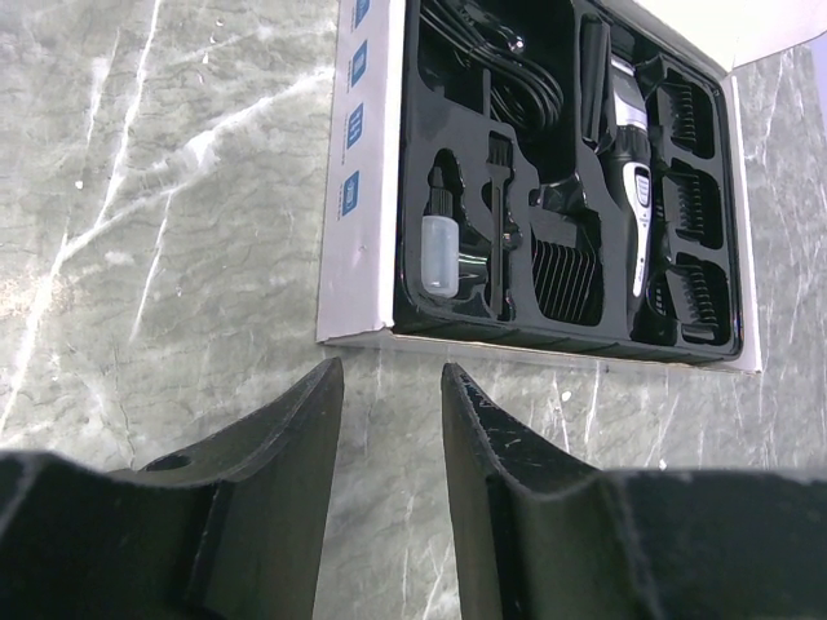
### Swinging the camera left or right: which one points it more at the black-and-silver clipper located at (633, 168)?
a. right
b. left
a. right

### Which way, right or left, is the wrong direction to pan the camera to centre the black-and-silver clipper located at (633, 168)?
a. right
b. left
b. left

